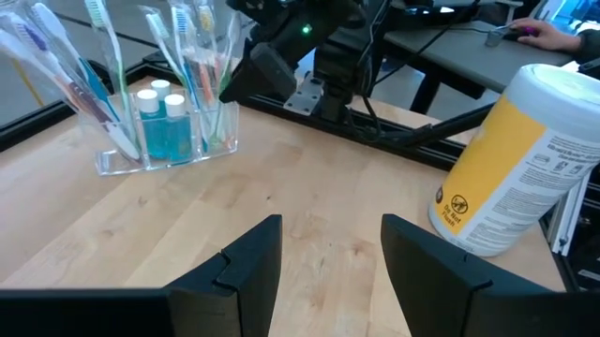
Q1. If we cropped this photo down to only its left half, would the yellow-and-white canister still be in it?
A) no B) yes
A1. A)

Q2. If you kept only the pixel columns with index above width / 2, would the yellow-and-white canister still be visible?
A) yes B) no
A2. A)

